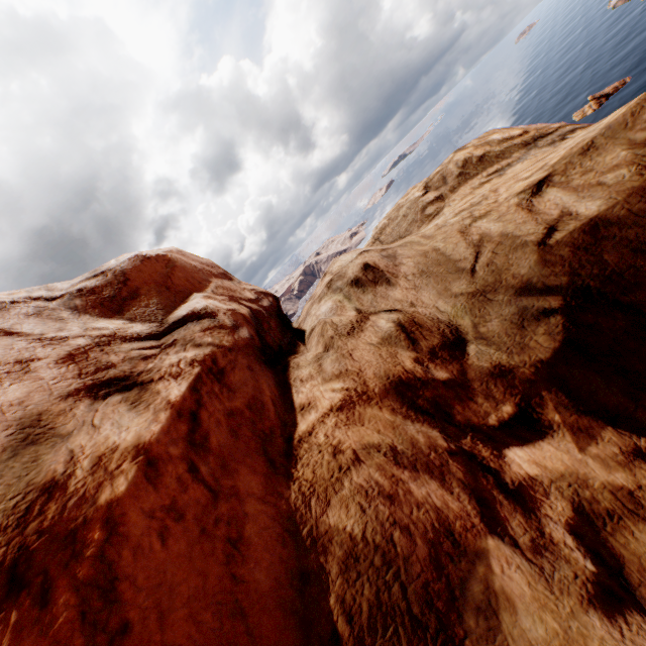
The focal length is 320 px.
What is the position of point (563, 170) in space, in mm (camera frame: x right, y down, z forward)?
(3633, -2308, 4875)

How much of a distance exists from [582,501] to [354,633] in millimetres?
2402

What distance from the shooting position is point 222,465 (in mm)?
3084

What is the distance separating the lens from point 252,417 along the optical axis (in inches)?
147

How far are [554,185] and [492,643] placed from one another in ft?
18.2

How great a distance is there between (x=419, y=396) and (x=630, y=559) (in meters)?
2.23

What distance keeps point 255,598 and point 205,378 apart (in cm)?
210

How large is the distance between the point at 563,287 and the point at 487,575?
3.51 meters

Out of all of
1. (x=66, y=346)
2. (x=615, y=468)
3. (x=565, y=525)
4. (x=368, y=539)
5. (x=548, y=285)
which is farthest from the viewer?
(x=548, y=285)

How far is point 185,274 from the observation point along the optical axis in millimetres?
6117

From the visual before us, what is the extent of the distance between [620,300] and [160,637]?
5381mm

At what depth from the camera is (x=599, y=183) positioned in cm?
439

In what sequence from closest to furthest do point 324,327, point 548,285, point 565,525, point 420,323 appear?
point 565,525
point 548,285
point 420,323
point 324,327

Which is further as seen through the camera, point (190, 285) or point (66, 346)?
point (190, 285)

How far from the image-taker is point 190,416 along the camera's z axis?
10.5ft

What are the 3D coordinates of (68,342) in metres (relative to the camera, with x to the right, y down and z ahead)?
(-3.16, 0.24, 4.01)

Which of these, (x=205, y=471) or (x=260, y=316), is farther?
(x=260, y=316)

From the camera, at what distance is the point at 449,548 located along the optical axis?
258cm

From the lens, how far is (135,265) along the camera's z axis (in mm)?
5832

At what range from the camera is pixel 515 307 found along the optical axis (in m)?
4.59

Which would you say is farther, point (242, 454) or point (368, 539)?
point (242, 454)

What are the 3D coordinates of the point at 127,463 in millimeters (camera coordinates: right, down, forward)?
(-1555, 1121, 2572)

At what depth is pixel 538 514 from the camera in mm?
2988
